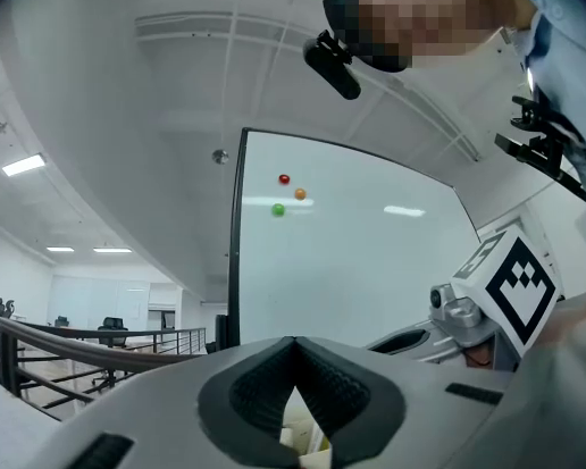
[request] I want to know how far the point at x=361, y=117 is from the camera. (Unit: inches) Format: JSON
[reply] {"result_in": 87.2}
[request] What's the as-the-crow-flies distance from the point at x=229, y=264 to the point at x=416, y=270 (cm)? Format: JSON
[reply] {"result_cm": 48.0}
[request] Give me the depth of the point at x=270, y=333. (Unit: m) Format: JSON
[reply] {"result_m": 0.262}
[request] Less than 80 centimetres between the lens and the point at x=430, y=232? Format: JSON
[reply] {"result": true}
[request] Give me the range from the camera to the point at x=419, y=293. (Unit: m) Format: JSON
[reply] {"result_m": 0.380}
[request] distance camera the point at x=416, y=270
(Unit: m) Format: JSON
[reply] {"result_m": 0.414}
